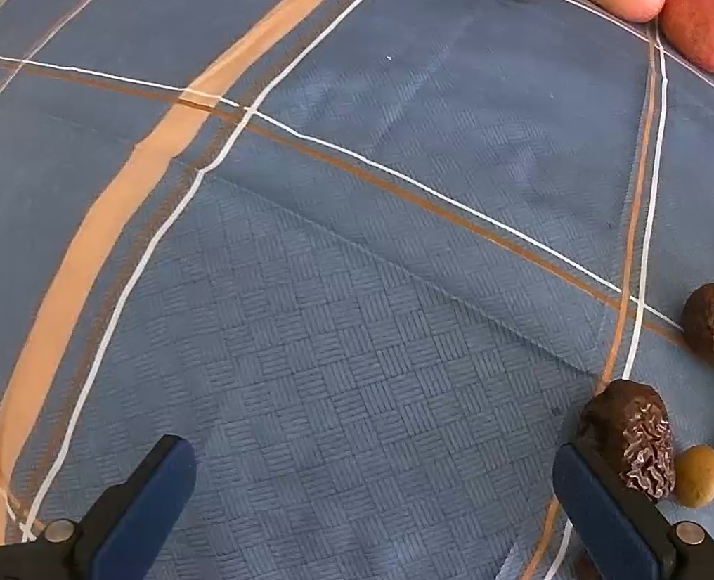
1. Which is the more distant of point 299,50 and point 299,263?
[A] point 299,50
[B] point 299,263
A
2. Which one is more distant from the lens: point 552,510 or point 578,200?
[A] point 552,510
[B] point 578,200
B
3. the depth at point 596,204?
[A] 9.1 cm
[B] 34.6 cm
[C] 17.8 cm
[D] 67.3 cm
C
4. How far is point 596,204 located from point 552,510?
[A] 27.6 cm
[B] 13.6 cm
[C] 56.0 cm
B
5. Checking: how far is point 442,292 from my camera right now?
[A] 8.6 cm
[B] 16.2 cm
B
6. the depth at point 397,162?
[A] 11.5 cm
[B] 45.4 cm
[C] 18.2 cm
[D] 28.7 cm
C
